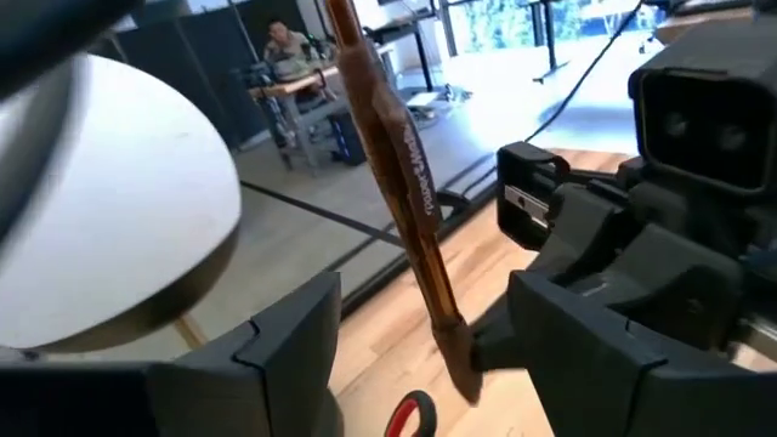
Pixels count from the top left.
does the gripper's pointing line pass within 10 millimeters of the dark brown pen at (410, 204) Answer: no
